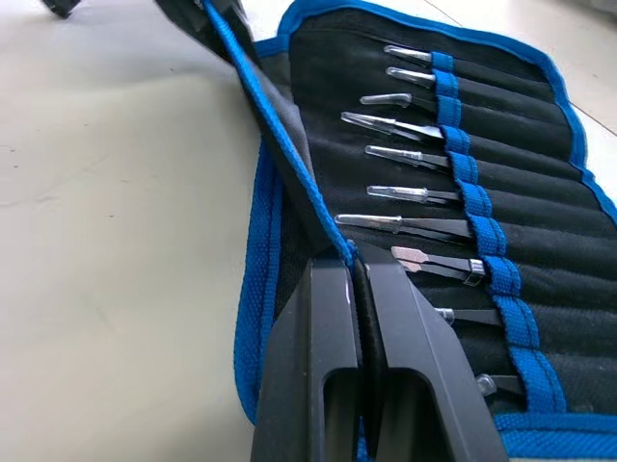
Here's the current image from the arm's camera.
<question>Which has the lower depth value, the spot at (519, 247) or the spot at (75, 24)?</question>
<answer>spot at (519, 247)</answer>
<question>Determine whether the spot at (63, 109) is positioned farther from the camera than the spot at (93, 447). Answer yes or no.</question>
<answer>yes</answer>
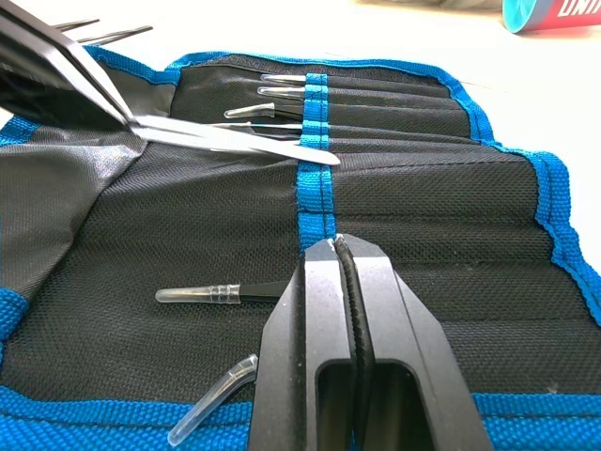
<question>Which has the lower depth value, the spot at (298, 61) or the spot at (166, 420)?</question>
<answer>spot at (166, 420)</answer>
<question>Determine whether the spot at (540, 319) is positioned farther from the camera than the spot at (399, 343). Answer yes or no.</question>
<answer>yes</answer>
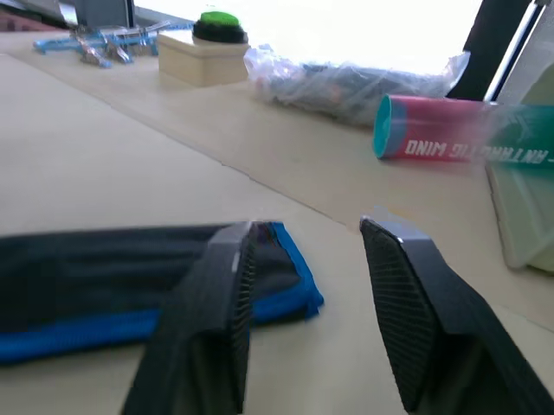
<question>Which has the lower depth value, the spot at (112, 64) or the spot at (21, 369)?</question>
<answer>spot at (21, 369)</answer>
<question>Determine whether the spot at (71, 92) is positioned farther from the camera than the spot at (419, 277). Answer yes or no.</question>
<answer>yes</answer>
